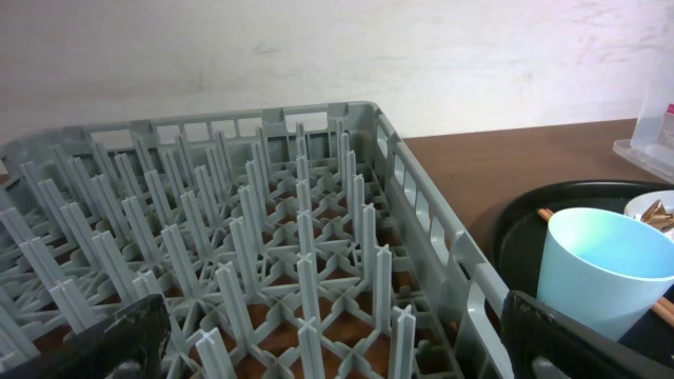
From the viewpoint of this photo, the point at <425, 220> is 297 mm away.
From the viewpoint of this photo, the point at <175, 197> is 445 mm away.
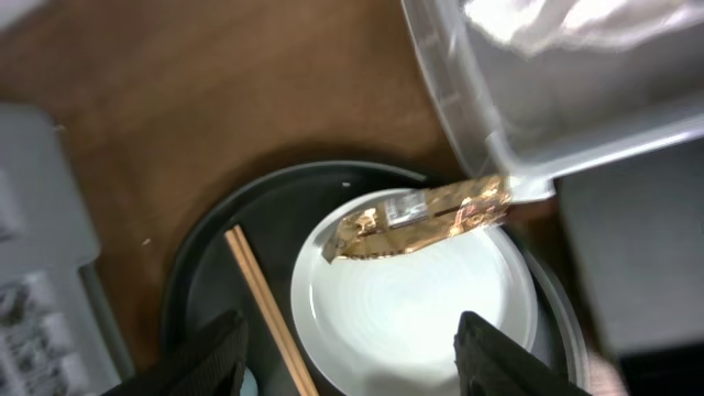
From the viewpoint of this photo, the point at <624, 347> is 264 mm away.
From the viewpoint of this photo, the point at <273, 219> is 316 mm away.
